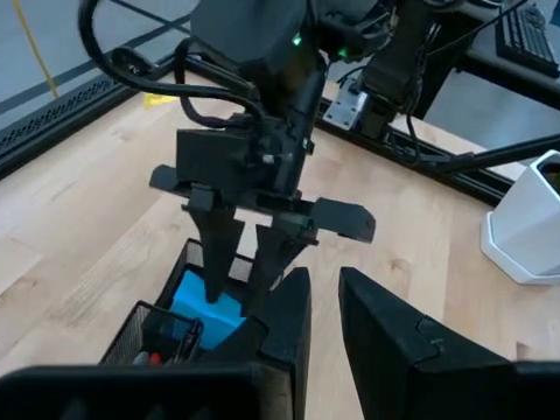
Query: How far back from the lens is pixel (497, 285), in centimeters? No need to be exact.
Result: 50 cm.
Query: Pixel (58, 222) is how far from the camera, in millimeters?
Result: 416 mm.
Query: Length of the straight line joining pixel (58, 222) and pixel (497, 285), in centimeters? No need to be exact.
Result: 55 cm.
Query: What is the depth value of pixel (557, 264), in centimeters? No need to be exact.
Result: 48 cm.
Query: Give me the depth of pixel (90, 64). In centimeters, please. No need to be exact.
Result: 209 cm.
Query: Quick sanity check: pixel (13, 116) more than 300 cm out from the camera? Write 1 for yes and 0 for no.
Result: 0
